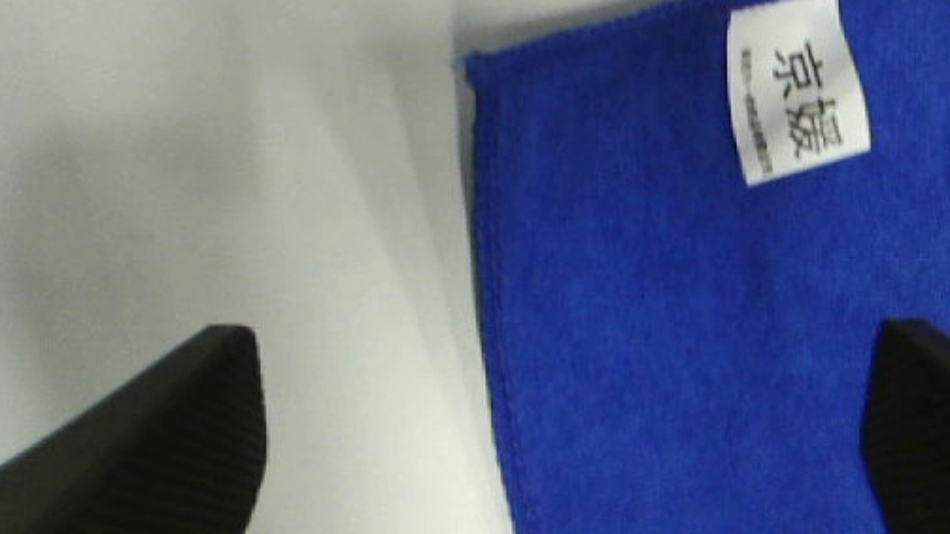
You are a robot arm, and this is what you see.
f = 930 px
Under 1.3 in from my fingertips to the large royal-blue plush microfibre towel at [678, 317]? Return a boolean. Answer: False
